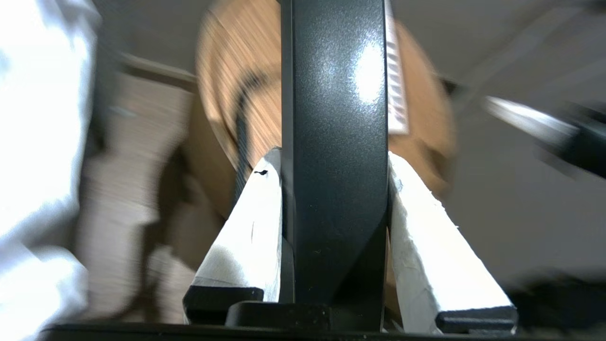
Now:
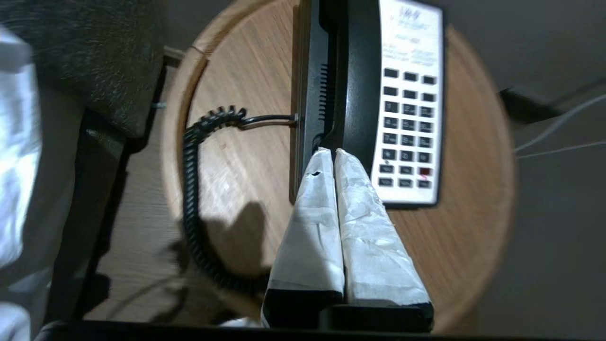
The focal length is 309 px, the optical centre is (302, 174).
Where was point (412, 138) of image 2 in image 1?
hidden
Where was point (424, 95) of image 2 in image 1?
hidden
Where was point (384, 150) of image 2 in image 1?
hidden
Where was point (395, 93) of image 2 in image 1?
hidden
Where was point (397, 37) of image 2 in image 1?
hidden
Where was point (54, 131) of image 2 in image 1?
hidden
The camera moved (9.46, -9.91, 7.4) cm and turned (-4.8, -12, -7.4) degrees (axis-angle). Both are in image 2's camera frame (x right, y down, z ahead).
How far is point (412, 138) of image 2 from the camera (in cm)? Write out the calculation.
Same point in image 1: hidden, so can't triangulate
Depth by eye ≈ 30.2 cm
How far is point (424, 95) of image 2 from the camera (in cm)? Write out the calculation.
Same point in image 1: hidden, so can't triangulate
Depth by eye ≈ 30.7 cm
